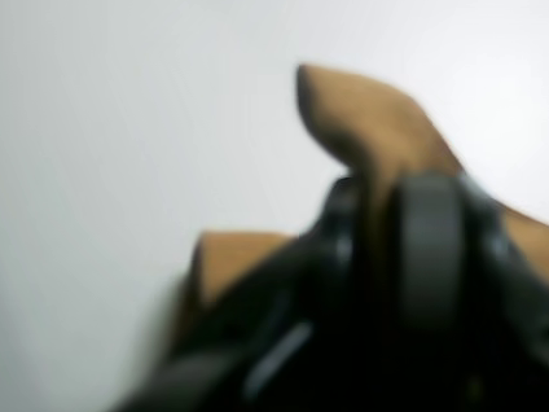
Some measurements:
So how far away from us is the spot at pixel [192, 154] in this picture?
21.5 centimetres from the camera.
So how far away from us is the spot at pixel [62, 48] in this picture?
22.7 centimetres from the camera.
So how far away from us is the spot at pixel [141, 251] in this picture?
20.4 centimetres from the camera.
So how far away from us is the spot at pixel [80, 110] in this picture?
22.0 centimetres from the camera.
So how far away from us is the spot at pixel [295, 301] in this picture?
9.5 centimetres from the camera.
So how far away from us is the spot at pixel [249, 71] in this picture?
22.5 centimetres from the camera.
